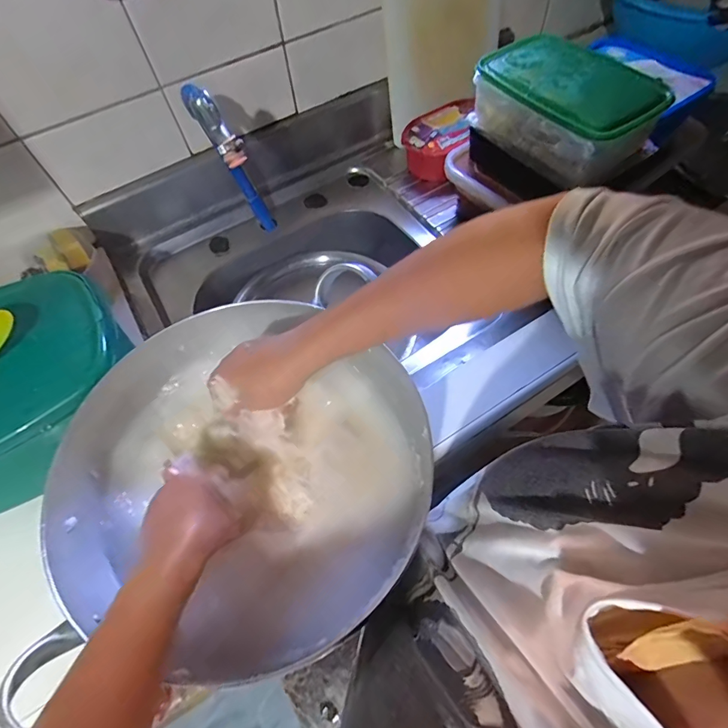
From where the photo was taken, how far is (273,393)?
1.127ft

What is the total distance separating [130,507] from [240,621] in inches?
6.30

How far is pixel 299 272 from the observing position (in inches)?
31.95

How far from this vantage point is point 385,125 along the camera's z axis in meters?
0.82

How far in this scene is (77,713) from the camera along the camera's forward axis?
199mm

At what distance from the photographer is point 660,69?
61.6 cm

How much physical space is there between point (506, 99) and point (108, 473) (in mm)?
638

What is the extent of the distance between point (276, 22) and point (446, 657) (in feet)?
2.64

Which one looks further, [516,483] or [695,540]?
[516,483]

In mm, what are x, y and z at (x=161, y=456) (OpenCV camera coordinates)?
(-217, 99, 444)

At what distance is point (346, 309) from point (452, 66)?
0.75 meters

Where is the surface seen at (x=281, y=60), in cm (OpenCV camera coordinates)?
(-13.3, -48.7, 66.6)

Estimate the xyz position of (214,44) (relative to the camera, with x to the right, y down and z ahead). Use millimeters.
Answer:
(-217, -462, 599)

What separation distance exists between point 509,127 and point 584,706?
609mm

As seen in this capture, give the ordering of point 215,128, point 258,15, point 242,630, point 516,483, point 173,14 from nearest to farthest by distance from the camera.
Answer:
point 516,483 → point 242,630 → point 215,128 → point 173,14 → point 258,15

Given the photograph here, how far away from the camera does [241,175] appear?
0.66 m

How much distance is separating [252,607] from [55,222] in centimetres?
65.6

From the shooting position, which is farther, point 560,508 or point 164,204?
point 164,204

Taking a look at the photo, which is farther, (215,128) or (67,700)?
(215,128)

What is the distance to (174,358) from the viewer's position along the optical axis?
45.4 cm

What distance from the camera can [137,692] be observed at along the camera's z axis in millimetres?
223

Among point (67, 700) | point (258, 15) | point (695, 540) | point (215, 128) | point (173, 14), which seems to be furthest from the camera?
point (258, 15)

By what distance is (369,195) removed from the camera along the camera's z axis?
0.80 metres
